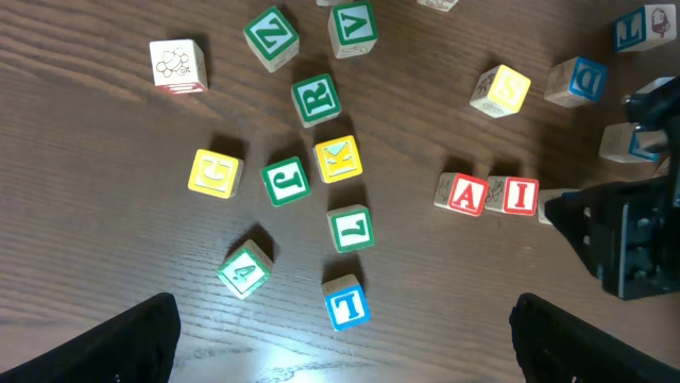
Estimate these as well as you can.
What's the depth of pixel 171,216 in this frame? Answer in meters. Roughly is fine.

0.27m.

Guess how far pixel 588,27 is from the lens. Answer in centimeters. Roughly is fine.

31cm.

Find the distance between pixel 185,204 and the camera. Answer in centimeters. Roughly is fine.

27cm.

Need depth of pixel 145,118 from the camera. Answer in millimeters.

266mm.

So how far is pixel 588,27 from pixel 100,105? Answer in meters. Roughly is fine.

0.42m.

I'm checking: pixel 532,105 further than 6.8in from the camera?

Yes.

